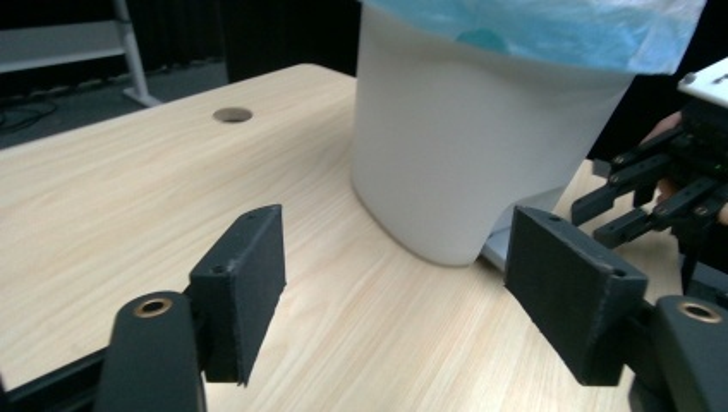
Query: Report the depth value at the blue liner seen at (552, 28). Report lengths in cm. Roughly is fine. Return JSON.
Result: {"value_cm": 18}
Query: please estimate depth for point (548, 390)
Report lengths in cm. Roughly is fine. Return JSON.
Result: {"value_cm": 24}
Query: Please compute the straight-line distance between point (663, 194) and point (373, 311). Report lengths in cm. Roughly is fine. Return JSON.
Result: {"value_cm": 26}
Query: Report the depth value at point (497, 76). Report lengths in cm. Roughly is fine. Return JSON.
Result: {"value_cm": 22}
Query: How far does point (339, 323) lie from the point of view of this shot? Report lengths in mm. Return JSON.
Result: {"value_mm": 260}
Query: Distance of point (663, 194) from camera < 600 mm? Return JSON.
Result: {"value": true}
